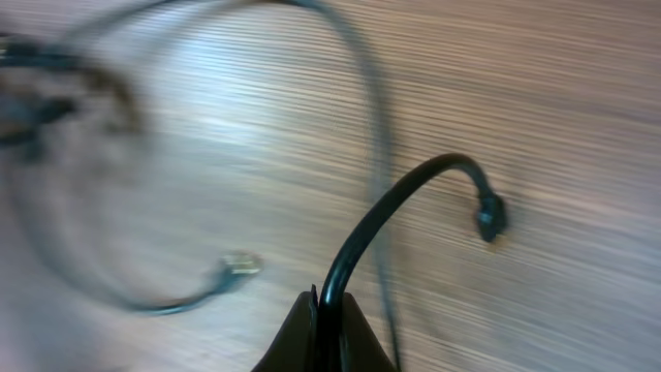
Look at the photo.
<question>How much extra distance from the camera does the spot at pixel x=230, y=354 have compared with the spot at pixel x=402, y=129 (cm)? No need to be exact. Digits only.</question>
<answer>4</answer>
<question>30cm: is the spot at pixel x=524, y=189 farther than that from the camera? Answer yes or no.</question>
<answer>No</answer>
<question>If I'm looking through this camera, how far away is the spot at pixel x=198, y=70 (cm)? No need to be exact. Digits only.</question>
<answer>20</answer>
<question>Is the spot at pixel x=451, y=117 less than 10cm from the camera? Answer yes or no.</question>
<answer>No</answer>
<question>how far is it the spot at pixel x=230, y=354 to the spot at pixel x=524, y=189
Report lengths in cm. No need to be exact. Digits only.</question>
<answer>20</answer>
